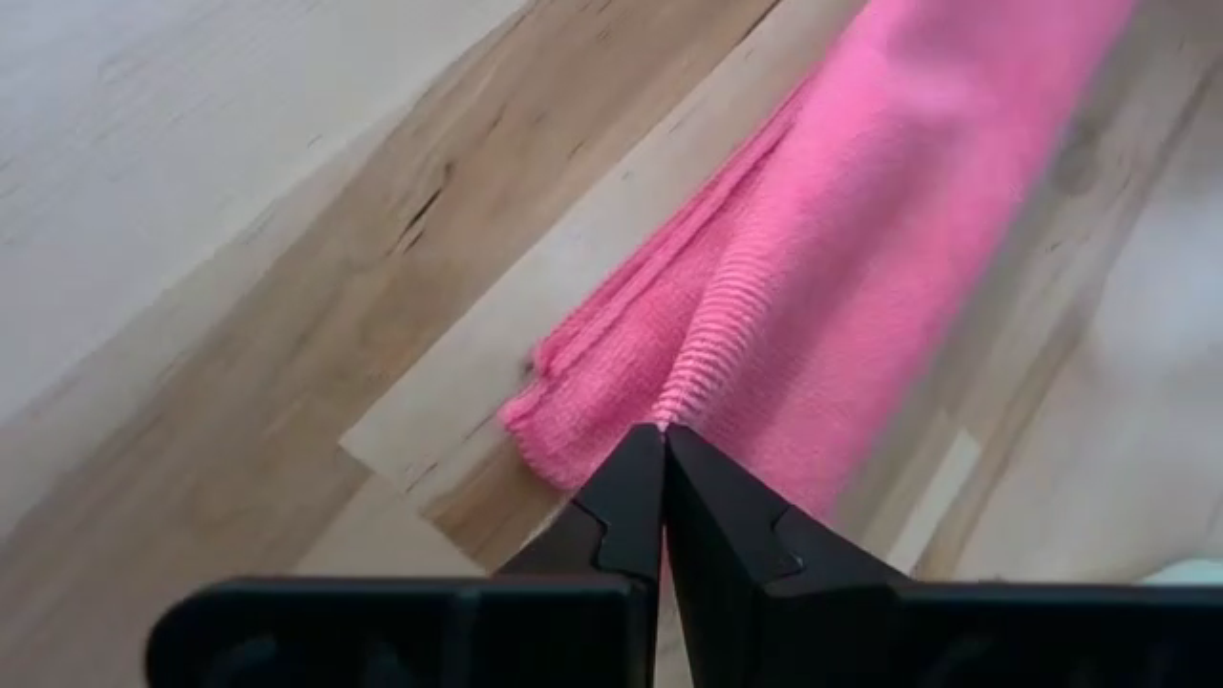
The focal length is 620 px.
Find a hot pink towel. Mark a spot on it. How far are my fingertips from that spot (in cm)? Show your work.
Where the fingertips would meet: pixel (673, 458), depth ≈ 11.0 cm
Hot pink towel: pixel (753, 335), depth ≈ 13.8 cm
Forward = object depth − fingertip depth = 13.8 − 11.0 = 2.8 cm
Right of the fingertips ≈ 2.1 cm
Down from the fingertips ≈ -2.2 cm
Distance = √(forward² + right² + down²) = √(2.8² + 2.1² + (-2.2)²) = 4.1 cm
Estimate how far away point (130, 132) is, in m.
0.124
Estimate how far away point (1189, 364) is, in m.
0.213
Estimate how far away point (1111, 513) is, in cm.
19.2
